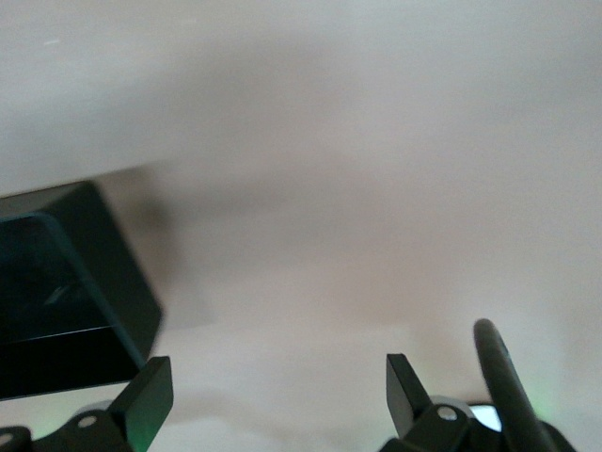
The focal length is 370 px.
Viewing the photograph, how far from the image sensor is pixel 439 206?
1.439ft

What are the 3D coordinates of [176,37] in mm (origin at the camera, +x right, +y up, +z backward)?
(-123, 184, -348)

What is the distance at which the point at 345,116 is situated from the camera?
0.39 metres

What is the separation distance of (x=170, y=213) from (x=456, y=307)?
412 mm

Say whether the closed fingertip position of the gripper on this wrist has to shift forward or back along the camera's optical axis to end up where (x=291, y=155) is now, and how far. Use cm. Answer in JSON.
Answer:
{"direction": "forward", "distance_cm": 24.4}

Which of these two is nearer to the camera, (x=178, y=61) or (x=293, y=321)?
(x=178, y=61)

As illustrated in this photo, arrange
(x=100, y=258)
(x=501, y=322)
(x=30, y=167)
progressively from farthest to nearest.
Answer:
(x=501, y=322)
(x=30, y=167)
(x=100, y=258)

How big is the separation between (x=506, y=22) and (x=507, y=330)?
0.42 m

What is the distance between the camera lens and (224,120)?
388mm

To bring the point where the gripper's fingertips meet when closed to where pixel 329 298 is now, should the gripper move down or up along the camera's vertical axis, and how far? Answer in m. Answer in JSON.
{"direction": "down", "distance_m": 0.041}

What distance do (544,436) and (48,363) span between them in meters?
0.57

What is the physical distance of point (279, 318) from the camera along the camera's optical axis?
0.53m

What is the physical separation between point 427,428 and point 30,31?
0.46 meters

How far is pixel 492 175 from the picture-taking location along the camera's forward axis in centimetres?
41.8

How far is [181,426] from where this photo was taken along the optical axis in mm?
668

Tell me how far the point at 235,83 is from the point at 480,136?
26.7cm

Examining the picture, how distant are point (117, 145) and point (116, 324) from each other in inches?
7.68

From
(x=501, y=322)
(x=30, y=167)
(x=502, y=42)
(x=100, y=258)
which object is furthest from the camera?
(x=501, y=322)

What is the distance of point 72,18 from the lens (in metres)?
0.34

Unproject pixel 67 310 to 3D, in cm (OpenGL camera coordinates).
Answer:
(-32.2, -11.3, -49.2)

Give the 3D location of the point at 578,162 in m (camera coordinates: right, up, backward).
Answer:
(0.312, 0.074, -0.409)

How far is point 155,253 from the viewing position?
0.48m

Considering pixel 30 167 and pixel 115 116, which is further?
pixel 30 167

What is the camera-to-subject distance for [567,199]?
432 mm

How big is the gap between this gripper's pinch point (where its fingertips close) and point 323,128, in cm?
28.5

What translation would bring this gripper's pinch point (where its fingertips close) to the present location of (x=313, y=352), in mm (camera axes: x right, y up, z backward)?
(27, -136, -405)

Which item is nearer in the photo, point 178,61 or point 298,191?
point 178,61
